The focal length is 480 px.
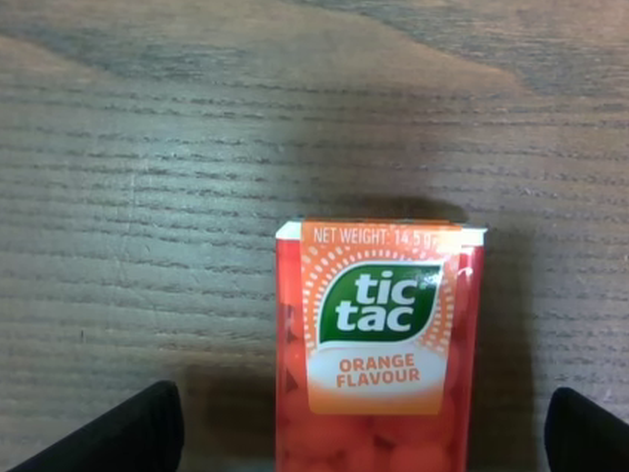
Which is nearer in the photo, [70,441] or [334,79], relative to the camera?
[70,441]

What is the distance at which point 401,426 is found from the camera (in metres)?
0.088

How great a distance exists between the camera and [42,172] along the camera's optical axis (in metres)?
0.101

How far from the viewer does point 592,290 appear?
9.7cm

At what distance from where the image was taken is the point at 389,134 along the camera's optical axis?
3.82 inches

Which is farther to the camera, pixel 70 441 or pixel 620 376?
pixel 620 376

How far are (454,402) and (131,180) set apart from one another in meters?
0.076

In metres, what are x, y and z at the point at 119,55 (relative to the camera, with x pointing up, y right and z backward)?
(0.036, -0.038, -0.098)

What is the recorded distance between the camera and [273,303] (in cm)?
10.1

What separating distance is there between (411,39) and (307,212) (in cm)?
4.1

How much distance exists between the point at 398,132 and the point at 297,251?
0.109 ft

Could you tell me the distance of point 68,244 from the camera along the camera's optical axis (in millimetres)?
101

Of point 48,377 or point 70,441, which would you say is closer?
point 70,441

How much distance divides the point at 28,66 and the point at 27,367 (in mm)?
61

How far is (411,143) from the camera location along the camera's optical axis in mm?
97

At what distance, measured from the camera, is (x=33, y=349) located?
10.3 cm

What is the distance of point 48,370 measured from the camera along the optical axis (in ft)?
0.338

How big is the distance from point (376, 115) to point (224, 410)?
0.226ft

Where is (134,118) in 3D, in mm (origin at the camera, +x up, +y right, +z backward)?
(24, -36, -99)

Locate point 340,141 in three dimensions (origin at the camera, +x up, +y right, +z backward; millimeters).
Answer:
(19, 6, -98)

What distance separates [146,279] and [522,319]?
0.079 metres
